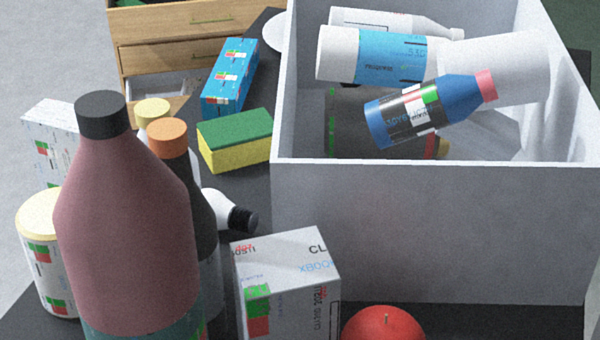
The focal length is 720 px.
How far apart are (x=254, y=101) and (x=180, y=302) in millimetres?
547

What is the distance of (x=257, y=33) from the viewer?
3.803 ft

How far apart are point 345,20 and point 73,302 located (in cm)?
43.1

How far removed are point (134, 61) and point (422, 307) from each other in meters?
1.969

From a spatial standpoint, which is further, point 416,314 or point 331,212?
point 416,314

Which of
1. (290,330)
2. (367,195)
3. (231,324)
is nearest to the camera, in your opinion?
(290,330)

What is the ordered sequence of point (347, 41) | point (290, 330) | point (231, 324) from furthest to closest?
1. point (347, 41)
2. point (231, 324)
3. point (290, 330)

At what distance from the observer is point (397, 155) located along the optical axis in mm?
852

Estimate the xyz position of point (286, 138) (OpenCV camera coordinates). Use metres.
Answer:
(-0.014, -0.034, 0.764)

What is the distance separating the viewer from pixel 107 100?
42.0 cm

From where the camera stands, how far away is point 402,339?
0.585 meters

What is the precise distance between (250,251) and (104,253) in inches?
6.78

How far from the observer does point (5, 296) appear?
6.115 feet

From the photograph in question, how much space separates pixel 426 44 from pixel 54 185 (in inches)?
16.21

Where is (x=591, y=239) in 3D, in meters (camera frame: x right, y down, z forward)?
(0.262, 0.062, 0.645)

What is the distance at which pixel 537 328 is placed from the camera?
0.677 m

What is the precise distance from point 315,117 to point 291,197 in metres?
0.345

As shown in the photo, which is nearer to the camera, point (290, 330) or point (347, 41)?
point (290, 330)

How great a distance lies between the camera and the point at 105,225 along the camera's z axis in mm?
428

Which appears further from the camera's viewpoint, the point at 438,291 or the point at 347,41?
the point at 347,41

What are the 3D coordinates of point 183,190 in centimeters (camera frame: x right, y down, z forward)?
(-7.6, 1.3, 46.8)

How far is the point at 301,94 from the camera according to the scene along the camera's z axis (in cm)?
100.5

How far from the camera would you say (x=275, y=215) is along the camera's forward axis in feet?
2.102
